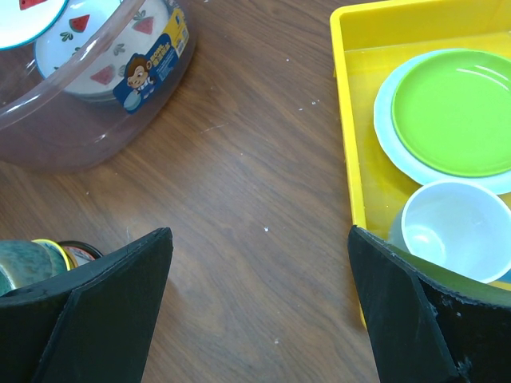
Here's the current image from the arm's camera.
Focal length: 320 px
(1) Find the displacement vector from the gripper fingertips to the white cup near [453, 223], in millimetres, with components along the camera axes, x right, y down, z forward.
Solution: (182, 8, 145)
